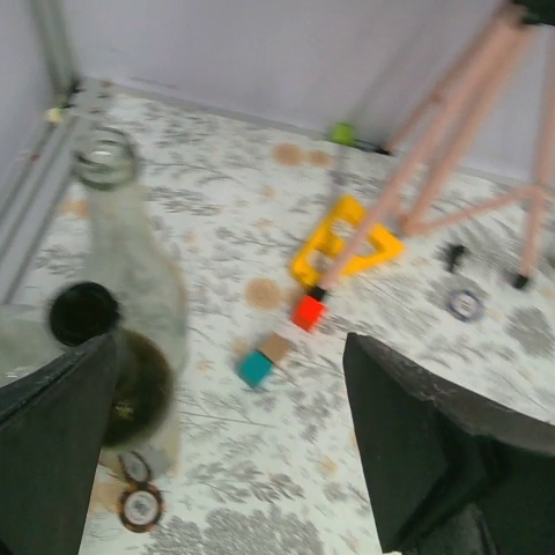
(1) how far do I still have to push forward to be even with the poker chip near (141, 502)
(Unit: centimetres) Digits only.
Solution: 4.9
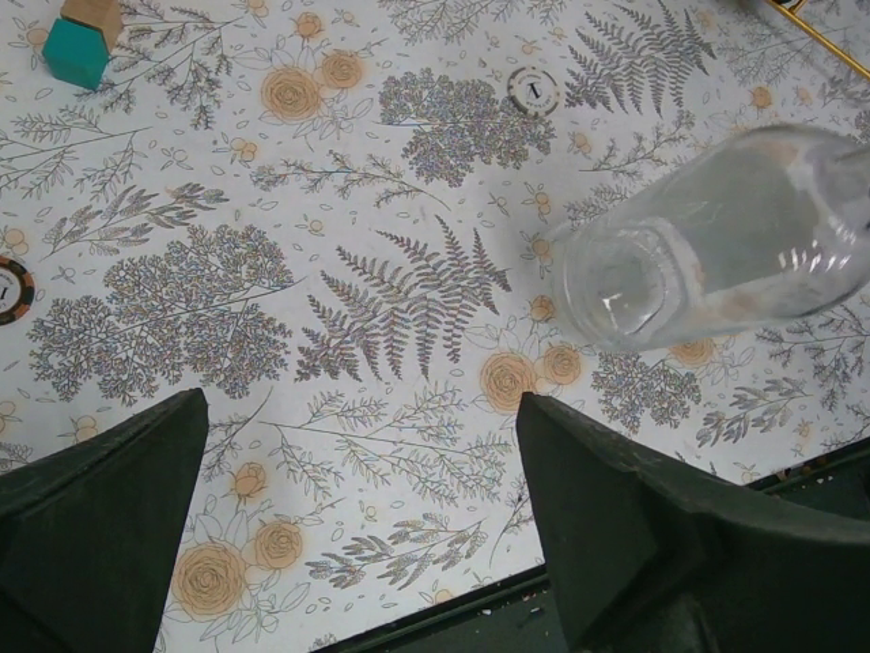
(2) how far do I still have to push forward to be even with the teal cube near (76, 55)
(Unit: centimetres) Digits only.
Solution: 25.6
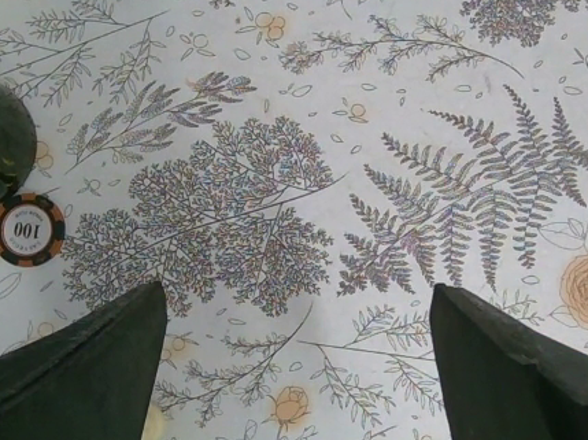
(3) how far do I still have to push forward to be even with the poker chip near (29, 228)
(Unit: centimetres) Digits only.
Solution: 11.9
